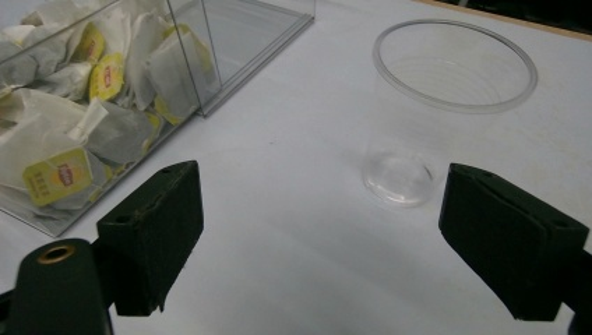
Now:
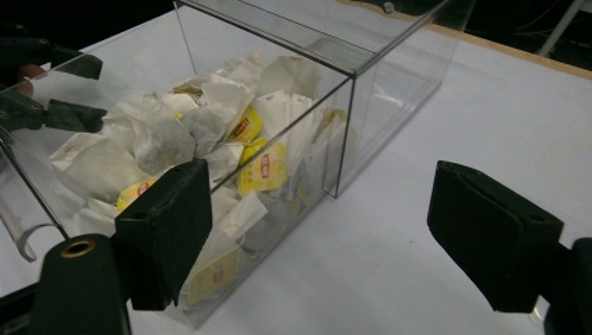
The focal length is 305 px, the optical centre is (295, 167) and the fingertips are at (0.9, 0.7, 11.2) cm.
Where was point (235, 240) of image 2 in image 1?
[79, 143]
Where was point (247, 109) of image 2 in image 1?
[88, 29]
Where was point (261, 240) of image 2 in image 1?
[119, 150]
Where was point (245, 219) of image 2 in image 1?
[86, 122]
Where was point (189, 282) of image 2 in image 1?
[23, 176]
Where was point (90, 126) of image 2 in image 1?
out of view
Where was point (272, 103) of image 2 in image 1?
[112, 21]
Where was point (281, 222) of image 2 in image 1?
[140, 134]
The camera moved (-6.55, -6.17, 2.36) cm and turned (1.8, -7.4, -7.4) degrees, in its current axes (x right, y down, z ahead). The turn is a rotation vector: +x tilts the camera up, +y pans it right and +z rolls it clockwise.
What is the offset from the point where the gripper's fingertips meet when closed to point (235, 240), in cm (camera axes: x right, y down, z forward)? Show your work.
Same point in image 1: (79, 143)
Lens distortion: small
With the camera's turn undone = (79, 143) rotated by (-1.8, 7.4, 7.4) degrees = (138, 131)
Shift in y = 131 − 240 = -109 px
Pixels from centre = 131 − 167 = -36 px
Depth = (focal length × move down − pixels from centre × move ahead) / shift = (305 × (-6.17) − (-36) × 2.36) / (-109) = (-1881.85 − (-84.96)) / (-109) = -1796.89 / (-109) = 16.5 cm
Right of the camera = (x − centre x) × depth / focal length = (235 − 295) × 16.5 / 305 = -3.2 cm
Down from the camera = (y − centre y) × depth / focal length = (240 − 167) × 16.5 / 305 = 3.9 cm
Offset = (right, down, depth) − fingertips = (-3.2, 3.9, 16.5) − (0.9, 0.7, 11.2) = (-4.1, 3.2, 5.3) cm
Is that point where the fingertips would close? no
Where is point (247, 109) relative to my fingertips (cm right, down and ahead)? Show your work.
Same point in image 1: (88, 29)
Lens distortion: small
With the camera's turn undone = (88, 29) rotated by (-1.8, 7.4, 7.4) degrees = (160, 29)
Shift in x = 160 − 247 = -87 px
Pixels from centre = 160 − 295 = -135 px
Depth = (focal length × move right − pixels from centre × move ahead) / shift = (305 × (-6.55) − (-135) × 2.36) / (-87) = (-1997.75 − (-318.6)) / (-87) = -1679.15 / (-87) = 19.3 cm
Right of the camera = (x − centre x) × depth / focal length = (247 − 295) × 19.3 / 305 = -3.0 cm
Down from the camera = (y − centre y) × depth / focal length = (109 − 167) × 19.3 / 305 = -3.7 cm
Offset = (right, down, depth) − fingertips = (-3.0, -3.7, 19.3) − (0.9, 0.7, 11.2) = (-3.9, -4.4, 8.1) cm
Is that point where the fingertips would close? no
